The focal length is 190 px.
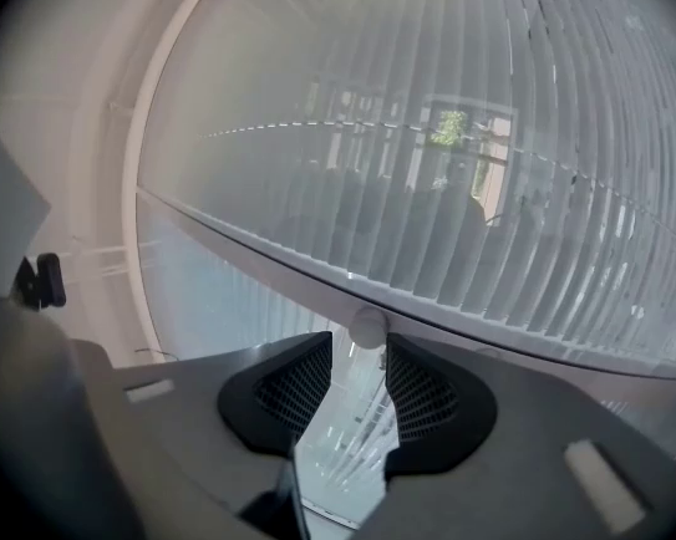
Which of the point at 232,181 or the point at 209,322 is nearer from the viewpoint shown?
the point at 232,181

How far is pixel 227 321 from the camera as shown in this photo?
1.027 ft

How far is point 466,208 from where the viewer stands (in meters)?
0.110

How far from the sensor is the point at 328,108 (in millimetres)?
137

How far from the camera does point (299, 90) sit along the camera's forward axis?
0.471 ft

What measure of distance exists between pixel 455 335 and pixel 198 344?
0.569m

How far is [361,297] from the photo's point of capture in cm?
15.9

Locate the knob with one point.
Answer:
(369, 329)

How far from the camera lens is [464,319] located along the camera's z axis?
0.120m

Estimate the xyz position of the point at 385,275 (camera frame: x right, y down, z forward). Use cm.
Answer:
(3.8, 0.5, 15.0)

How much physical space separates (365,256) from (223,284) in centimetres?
24.9

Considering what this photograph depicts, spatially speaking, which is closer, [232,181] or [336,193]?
[336,193]

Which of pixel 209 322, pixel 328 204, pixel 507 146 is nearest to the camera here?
pixel 507 146

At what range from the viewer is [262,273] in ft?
0.696

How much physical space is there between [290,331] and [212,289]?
18.7cm

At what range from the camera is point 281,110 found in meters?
0.158

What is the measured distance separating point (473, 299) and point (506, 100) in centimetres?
15.8

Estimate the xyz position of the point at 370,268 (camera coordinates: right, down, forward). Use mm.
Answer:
(27, -1, 155)
